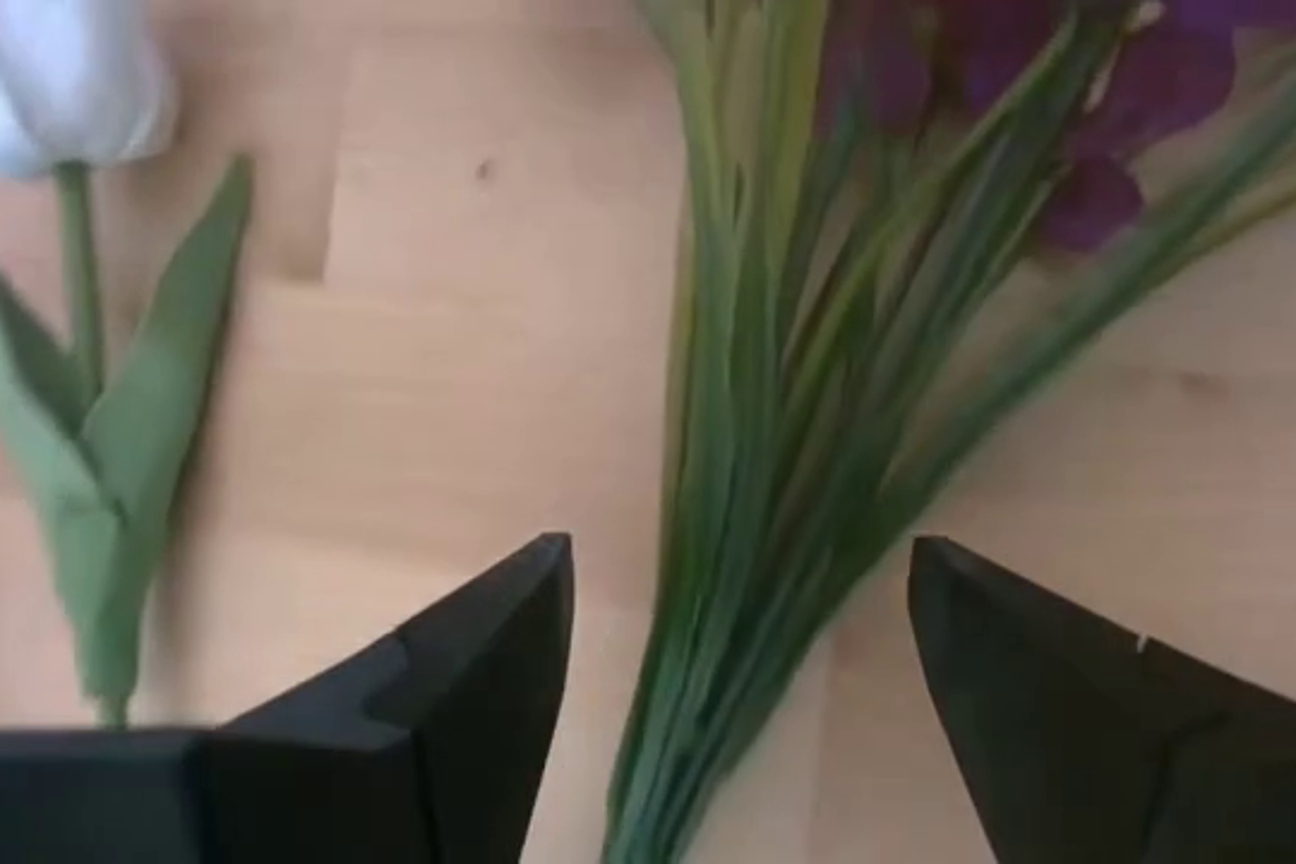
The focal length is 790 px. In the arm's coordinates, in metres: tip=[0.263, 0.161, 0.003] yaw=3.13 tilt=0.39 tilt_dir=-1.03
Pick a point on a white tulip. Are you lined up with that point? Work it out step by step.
White tulip: at (42, 80)
Spot straight below the gripper: (761, 563)
Error right in the image ≈ -0.107 m
Error up in the image ≈ 0.070 m
Image right, in the arm's axes = (cos(yaw), sin(yaw)) = (cos(3.13), sin(3.13)) = (-1.000, 0.012)
Image up, in the arm's axes = (-sin(yaw), cos(yaw)) = (-0.012, -1.000)
Move = error right × image right + error up × image up = -0.107 × (-1.000, 0.012) + 0.070 × (-0.012, -1.000) = (0.106, -0.071) m
New position = tip + move = (0.263, 0.161) + (0.106, -0.071) = (0.369, 0.090) m
Length of the move = √(0.106² + (-0.071)²) = 0.128 m
Lined up (within 0.02 m)? 0.128 ≥ 0.02, so no
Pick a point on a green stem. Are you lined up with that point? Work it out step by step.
Green stem: at (80, 243)
Spot straight below the gripper: (761, 563)
Error right in the image ≈ -0.119 m
Error up in the image ≈ 0.050 m
Image right, in the arm's axes = (cos(yaw), sin(yaw)) = (cos(3.13), sin(3.13)) = (-1.000, 0.012)
Image up, in the arm's axes = (-sin(yaw), cos(yaw)) = (-0.012, -1.000)
Move = error right × image right + error up × image up = -0.119 × (-1.000, 0.012) + 0.050 × (-0.012, -1.000) = (0.118, -0.051) m
New position = tip + move = (0.263, 0.161) + (0.118, -0.051) = (0.381, 0.110) m
Length of the move = √(0.118² + (-0.051)²) = 0.129 m
Lined up (within 0.02 m)? 0.129 ≥ 0.02, so no
